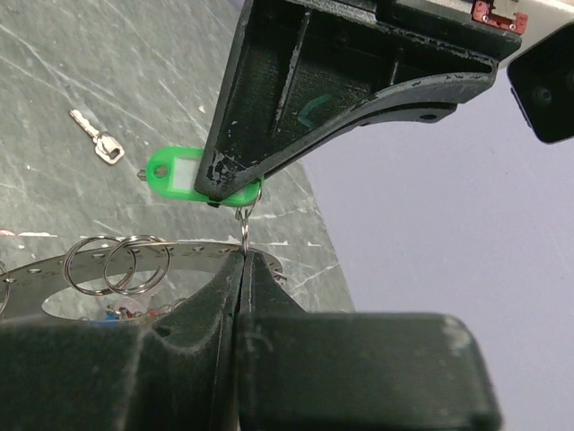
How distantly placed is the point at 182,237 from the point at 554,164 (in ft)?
1.640

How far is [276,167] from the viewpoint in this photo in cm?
16.4

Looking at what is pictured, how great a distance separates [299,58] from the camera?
15.5 centimetres

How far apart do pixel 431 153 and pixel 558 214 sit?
0.608 ft

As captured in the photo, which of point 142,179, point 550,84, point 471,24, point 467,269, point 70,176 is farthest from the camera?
point 467,269

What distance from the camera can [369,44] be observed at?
0.503ft

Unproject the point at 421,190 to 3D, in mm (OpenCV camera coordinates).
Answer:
(209, -39, 624)

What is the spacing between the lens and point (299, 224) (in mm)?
598

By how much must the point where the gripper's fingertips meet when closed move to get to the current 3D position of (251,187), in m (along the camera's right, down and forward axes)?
(0.000, -0.030, 0.013)

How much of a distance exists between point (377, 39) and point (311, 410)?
0.149m

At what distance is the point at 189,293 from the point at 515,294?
453 millimetres

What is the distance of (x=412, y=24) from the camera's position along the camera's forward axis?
144mm

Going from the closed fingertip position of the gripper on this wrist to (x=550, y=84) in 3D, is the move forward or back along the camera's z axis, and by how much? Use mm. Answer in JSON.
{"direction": "forward", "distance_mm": 21}

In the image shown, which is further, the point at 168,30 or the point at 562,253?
the point at 562,253

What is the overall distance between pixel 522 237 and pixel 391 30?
0.507m

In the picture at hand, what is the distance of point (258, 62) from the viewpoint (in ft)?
0.507

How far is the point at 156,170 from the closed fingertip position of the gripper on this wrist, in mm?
54

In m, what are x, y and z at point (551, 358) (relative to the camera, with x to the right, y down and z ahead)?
(0.343, 0.186, 0.526)

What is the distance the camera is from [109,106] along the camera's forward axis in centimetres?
34.6

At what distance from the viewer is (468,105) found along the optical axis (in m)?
0.599

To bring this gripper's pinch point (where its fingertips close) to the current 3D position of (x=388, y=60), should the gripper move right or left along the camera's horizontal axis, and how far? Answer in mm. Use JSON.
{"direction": "right", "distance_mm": 56}

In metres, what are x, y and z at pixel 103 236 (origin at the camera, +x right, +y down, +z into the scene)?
(-0.138, 0.016, 0.283)

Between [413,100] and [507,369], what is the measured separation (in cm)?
52.7

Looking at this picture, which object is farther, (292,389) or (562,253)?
(562,253)

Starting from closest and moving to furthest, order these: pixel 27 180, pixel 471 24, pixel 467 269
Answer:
pixel 471 24, pixel 27 180, pixel 467 269

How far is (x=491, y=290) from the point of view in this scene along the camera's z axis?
56.6 cm

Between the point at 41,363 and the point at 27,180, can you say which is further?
the point at 27,180
